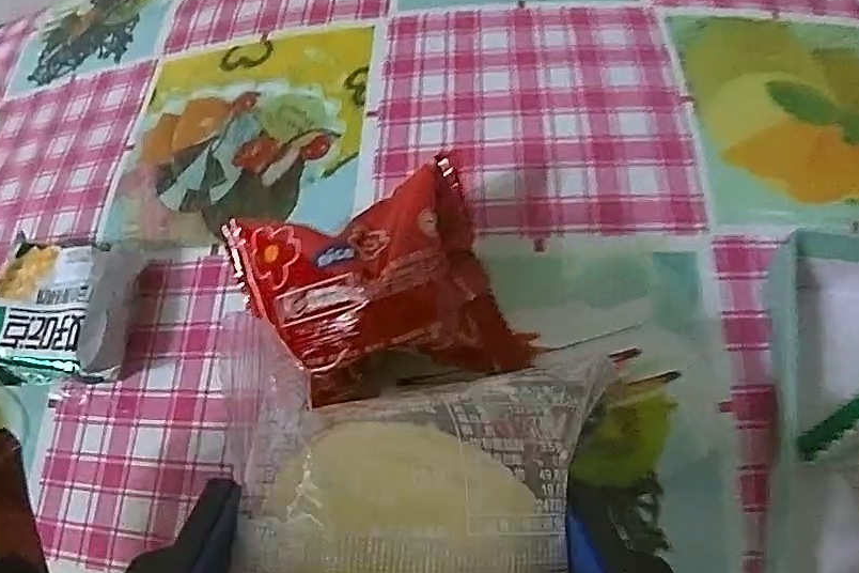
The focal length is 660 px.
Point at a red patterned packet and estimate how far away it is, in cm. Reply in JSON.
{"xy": [400, 281], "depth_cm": 18.0}
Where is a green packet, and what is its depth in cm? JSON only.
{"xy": [56, 314], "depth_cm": 22.4}
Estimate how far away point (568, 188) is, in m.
0.23
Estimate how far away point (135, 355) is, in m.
0.24
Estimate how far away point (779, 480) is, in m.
0.16
